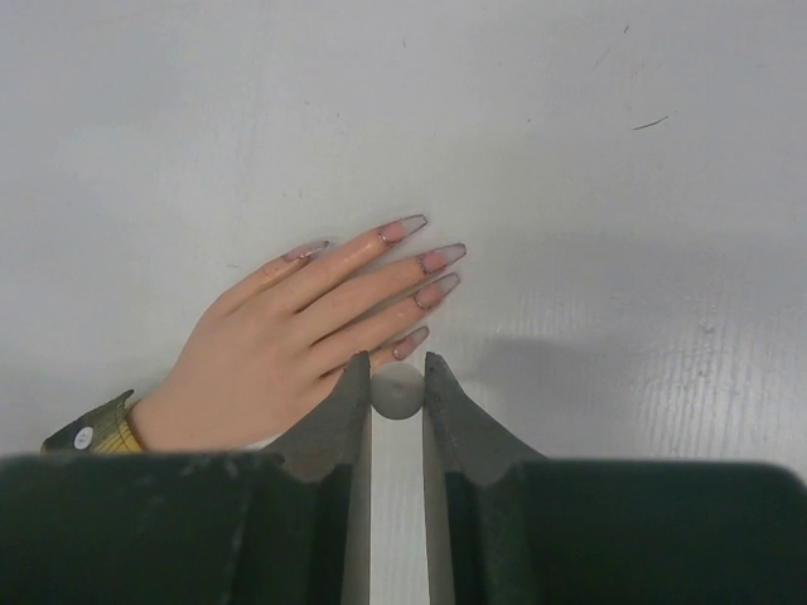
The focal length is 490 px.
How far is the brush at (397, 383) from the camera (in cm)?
12.7
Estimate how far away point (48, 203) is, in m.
0.38
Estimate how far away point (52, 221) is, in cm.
37.3
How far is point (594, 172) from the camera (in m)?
0.22
